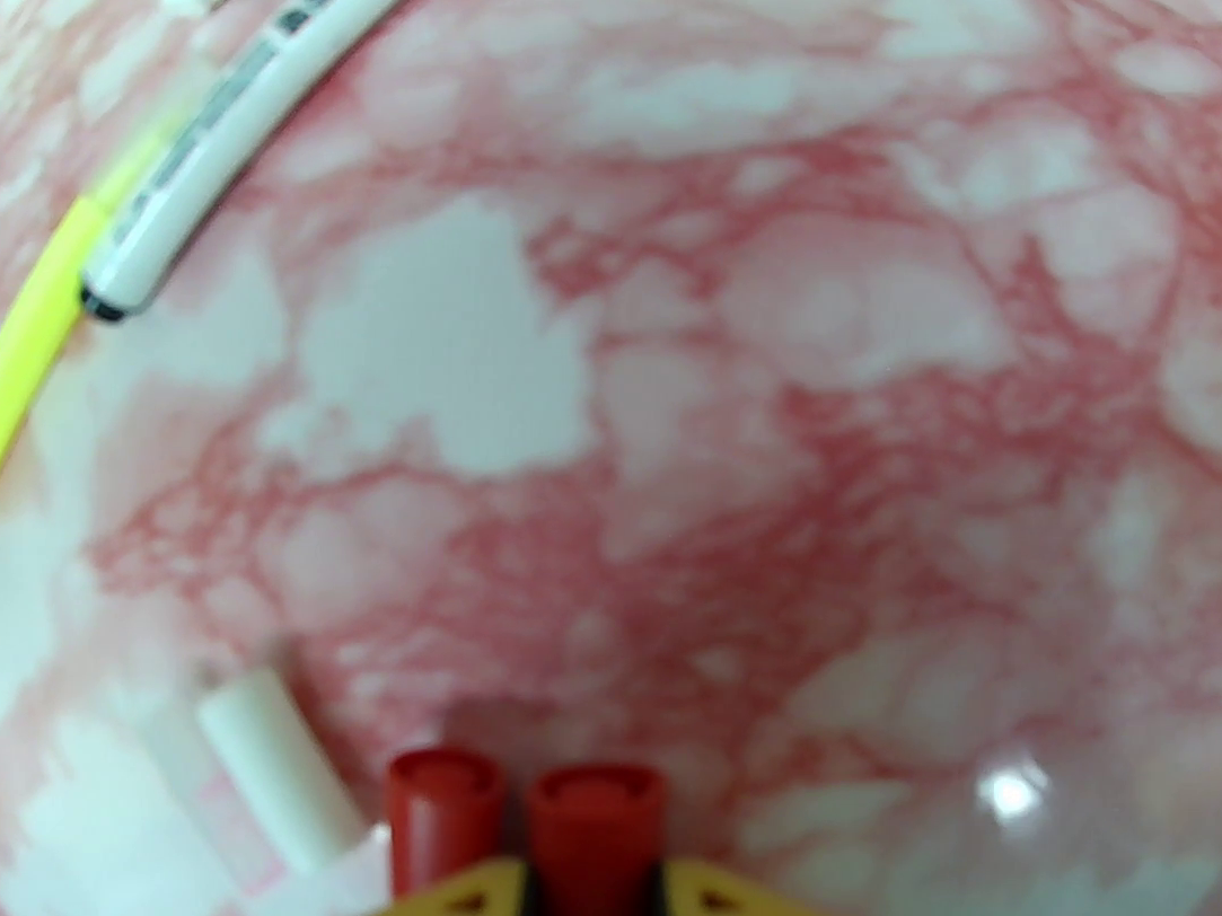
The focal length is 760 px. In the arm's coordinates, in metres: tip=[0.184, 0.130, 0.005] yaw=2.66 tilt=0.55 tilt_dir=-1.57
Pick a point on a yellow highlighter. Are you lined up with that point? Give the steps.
Yellow highlighter: pixel (42, 317)
Where the gripper would land: (615, 904)
Offset right in the image: about -0.118 m
Offset up in the image: about 0.095 m
Image right, in the arm's axes = (cos(yaw), sin(yaw)) = (cos(2.66), sin(2.66)) = (-0.886, 0.463)
Image up, in the arm's axes = (-sin(yaw), cos(yaw)) = (-0.463, -0.886)
Move = offset right * image right + offset up * image up = -0.118 * (-0.886, 0.463) + 0.095 * (-0.463, -0.886) = (0.061, -0.139) m
New position = tip + move = (0.184, 0.130) + (0.061, -0.139) = (0.245, -0.009) m
Length of the move = sqrt(0.061^2 + (-0.139)^2) = 0.152 m
Lined up (within 0.02 m)? 0.152 >= 0.02, so no
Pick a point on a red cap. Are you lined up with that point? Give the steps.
Red cap: pixel (594, 818)
Where the gripper would land: (615, 904)
Offset right in the image: about -0.001 m
Offset up in the image: about 0.015 m
Image right, in the arm's axes = (cos(yaw), sin(yaw)) = (cos(2.66), sin(2.66)) = (-0.886, 0.463)
Image up, in the arm's axes = (-sin(yaw), cos(yaw)) = (-0.463, -0.886)
Move = offset right * image right + offset up * image up = -0.001 * (-0.886, 0.463) + 0.015 * (-0.463, -0.886) = (-0.006, -0.014) m
New position = tip + move = (0.184, 0.130) + (-0.006, -0.014) = (0.178, 0.116) m
Length of the move = sqrt((-0.006)^2 + (-0.014)^2) = 0.015 m
Lined up (within 0.02 m)? 0.015 < 0.02, so yes
